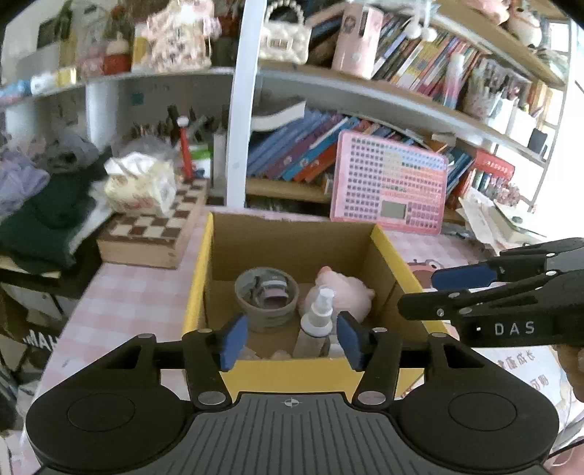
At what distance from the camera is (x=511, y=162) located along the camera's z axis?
0.706 meters

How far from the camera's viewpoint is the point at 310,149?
62.4 centimetres

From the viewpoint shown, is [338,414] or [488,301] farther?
[488,301]

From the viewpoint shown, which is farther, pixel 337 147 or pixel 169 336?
pixel 337 147

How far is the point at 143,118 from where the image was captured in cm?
70.0

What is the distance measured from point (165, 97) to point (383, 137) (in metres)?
0.659

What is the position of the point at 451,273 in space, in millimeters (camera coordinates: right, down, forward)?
(128, 17, 192)

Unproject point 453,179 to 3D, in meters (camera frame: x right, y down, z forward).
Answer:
(0.478, -0.214, 0.684)

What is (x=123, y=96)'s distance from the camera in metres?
0.620

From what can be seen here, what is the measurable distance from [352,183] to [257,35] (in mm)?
384

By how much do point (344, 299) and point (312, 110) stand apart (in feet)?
1.582

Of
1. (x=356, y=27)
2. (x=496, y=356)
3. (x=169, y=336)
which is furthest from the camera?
(x=356, y=27)

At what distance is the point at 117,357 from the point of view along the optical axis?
7.3cm

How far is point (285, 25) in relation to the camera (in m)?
0.397

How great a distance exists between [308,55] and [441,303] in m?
0.579

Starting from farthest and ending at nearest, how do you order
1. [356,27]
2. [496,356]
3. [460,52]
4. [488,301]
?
[460,52], [356,27], [496,356], [488,301]

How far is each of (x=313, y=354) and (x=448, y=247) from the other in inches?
20.56

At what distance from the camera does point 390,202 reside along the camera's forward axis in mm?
618

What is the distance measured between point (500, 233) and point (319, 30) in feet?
2.148

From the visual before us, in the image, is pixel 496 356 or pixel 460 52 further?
pixel 460 52

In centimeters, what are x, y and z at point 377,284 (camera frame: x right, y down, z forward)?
(11.8, 4.4, 36.3)

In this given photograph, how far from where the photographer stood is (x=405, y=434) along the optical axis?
0.148 feet

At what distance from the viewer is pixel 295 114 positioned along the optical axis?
1.769 ft
